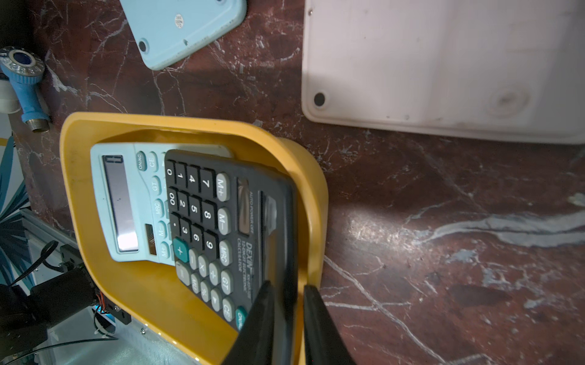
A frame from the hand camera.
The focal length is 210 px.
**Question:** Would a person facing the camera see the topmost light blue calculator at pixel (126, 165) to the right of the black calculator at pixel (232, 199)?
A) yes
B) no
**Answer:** A)

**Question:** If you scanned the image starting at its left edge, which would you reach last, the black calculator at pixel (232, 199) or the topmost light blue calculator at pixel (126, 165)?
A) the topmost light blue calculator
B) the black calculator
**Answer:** B)

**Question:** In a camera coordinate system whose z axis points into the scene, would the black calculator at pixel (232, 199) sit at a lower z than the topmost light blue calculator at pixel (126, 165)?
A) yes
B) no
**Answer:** A)

